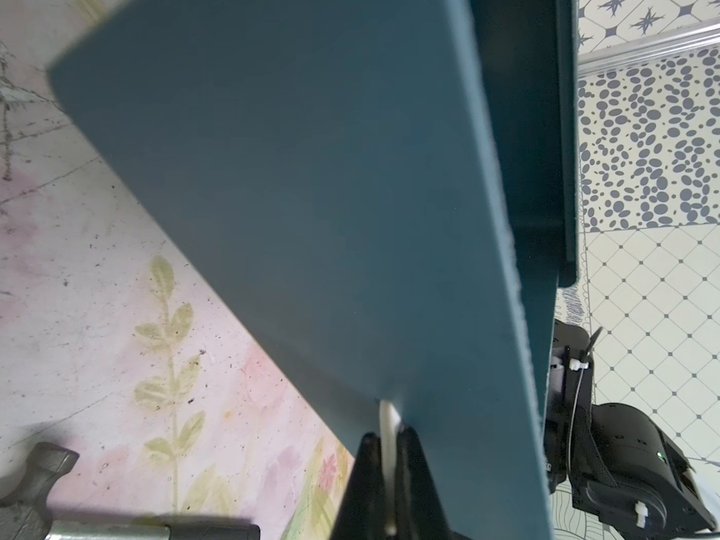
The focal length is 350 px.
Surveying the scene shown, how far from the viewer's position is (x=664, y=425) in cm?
52.9

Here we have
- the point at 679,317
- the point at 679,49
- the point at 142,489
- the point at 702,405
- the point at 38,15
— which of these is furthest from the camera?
the point at 679,49

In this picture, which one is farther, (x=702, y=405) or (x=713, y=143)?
(x=713, y=143)

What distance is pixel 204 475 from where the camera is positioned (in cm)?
24.5

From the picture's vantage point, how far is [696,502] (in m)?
0.231

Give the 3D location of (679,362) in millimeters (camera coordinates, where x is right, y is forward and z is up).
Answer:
(531, 533, -144)

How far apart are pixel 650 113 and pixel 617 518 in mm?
704

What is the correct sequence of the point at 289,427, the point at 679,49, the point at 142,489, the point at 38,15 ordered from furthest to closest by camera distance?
the point at 679,49 > the point at 289,427 > the point at 142,489 > the point at 38,15

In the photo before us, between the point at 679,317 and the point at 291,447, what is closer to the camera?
the point at 291,447

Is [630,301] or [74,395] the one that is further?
[630,301]

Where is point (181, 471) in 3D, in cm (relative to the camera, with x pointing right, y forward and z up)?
(-11.1, 23.2, -11.8)

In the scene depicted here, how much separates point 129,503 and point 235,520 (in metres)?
0.084

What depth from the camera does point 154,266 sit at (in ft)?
0.725

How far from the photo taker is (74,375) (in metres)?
0.188

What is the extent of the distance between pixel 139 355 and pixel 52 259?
0.064 metres

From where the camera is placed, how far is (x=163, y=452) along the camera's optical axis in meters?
0.223

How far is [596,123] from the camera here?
669 mm

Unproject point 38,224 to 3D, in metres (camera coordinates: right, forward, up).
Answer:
(-0.151, 0.177, 0.020)

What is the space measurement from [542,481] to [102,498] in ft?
0.721

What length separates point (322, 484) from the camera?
346 millimetres

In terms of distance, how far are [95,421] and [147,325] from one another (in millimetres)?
50

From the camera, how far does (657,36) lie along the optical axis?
0.604 meters

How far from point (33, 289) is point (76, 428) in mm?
68
